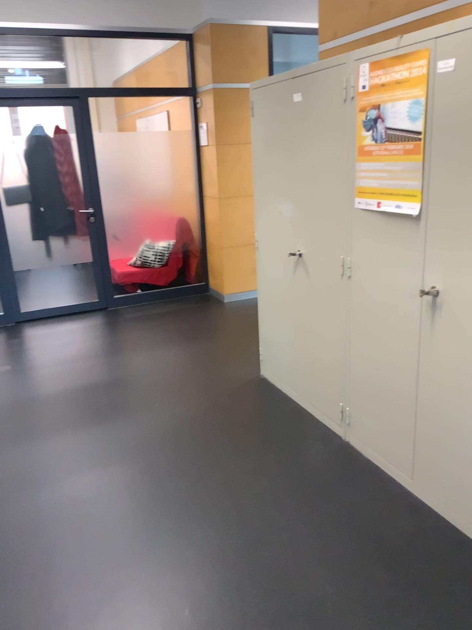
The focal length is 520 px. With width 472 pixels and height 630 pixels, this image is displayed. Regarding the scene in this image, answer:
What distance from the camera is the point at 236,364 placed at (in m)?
3.86

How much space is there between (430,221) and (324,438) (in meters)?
1.36

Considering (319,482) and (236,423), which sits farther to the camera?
(236,423)

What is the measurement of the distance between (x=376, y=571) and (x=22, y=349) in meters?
3.45

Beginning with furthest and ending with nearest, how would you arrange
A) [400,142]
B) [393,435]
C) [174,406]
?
1. [174,406]
2. [393,435]
3. [400,142]

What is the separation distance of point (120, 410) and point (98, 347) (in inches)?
48.2

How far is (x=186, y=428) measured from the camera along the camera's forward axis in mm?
2992

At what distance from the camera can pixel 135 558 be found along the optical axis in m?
2.03

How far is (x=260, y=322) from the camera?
343 centimetres

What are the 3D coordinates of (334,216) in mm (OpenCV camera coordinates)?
(487, -448, 2533)

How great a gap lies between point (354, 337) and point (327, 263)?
0.41 meters

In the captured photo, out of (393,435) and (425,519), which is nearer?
(425,519)

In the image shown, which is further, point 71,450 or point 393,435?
point 71,450

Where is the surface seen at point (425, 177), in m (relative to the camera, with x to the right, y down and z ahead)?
(0.72, -0.50, 1.96)

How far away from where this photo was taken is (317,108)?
251cm

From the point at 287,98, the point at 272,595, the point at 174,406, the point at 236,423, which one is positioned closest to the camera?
the point at 272,595

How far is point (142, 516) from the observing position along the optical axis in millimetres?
2264

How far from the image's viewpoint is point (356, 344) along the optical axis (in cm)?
255

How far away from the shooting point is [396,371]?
2.30m

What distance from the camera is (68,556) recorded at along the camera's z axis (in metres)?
2.06

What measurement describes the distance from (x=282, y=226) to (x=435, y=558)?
6.02 feet

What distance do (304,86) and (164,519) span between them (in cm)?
214

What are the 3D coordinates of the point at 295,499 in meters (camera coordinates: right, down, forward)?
(0.27, 0.86, 2.33)
